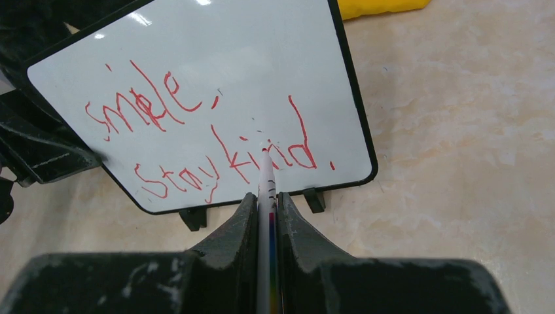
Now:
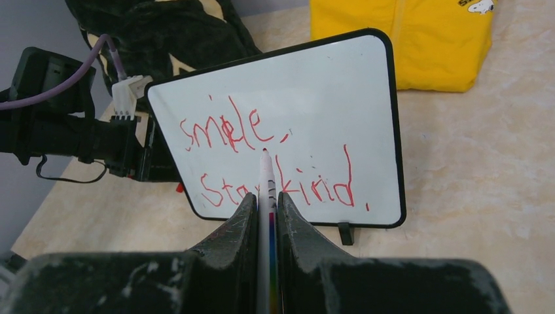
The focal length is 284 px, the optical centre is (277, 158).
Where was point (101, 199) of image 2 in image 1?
[40, 213]
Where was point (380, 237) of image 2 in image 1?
[353, 194]
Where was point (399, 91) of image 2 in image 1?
[349, 21]
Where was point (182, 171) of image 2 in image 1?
[111, 167]
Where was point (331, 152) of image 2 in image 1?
[275, 108]
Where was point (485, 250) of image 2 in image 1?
[469, 187]
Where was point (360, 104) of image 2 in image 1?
[297, 39]
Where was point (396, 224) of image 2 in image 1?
[369, 178]
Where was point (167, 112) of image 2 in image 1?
[63, 97]
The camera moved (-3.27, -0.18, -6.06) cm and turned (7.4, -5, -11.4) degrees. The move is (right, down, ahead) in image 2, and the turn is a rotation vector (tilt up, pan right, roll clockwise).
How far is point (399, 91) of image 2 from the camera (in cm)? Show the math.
In image 1: (349, 21)
Lens distortion: small
Corrected for the turn = (349, 21) rotated by (-7.4, 5, 11.4) degrees = (394, 79)
Parallax in y = 79 − 91 = -12 px
Pixels from centre = 79 − 158 = -79 px
Depth = (focal length × move down − pixels from centre × move ahead) ÷ parallax = (284 × (-0.18) − (-79) × (-6.06)) ÷ (-12) = (-51.12 − 478.74) ÷ (-12) = -529.86 ÷ (-12) = 44.2 cm
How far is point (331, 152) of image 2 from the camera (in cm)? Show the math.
In image 1: (275, 108)
Lens distortion: small
Corrected for the turn = (275, 108) rotated by (-7.4, 5, 11.4) degrees = (306, 148)
Parallax in x = 306 − 331 = -25 px
Pixels from centre = 306 − 277 = 29 px
Depth = (focal length × move right − pixels from centre × move ahead) ÷ parallax = (284 × (-3.27) − 29 × (-6.06)) ÷ (-25) = (-928.68 − (-175.74)) ÷ (-25) = -752.94 ÷ (-25) = 30.1 cm
